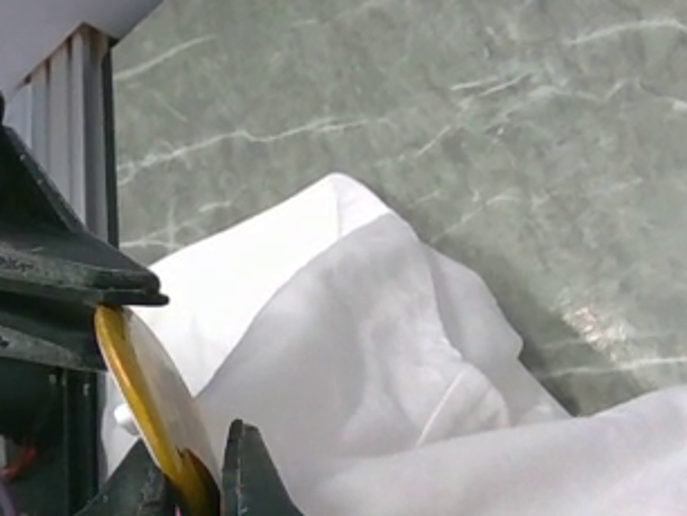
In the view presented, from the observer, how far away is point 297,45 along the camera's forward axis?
0.513 m

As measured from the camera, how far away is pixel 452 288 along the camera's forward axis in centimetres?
38.8

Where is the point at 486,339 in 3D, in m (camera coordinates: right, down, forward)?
(0.058, 0.034, 0.374)

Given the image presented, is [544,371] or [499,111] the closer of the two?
[544,371]

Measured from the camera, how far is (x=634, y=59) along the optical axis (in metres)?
0.372

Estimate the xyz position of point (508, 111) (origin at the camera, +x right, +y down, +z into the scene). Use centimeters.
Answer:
(7.1, -6.3, 40.3)

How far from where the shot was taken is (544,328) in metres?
0.357

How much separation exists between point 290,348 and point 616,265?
0.132m

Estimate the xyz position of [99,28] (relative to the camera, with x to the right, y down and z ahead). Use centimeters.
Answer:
(-19.2, -18.0, 69.2)

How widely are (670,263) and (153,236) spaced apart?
31.8 cm

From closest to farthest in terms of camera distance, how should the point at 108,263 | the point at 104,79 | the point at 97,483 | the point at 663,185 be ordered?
the point at 108,263 → the point at 663,185 → the point at 97,483 → the point at 104,79

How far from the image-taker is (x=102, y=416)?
0.528m

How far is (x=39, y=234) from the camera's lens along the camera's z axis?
0.153 meters

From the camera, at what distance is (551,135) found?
385 mm

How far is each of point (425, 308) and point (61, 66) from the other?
43.4cm

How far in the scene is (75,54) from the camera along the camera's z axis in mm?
685

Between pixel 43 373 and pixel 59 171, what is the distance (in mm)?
175

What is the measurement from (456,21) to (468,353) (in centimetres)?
16.5

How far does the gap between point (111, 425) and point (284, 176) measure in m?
0.181

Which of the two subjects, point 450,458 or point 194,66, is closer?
point 450,458

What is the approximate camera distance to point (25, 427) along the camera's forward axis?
1.750 feet

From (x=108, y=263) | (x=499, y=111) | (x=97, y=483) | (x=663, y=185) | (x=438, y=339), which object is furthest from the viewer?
(x=97, y=483)

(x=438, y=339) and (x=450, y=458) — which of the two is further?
(x=438, y=339)
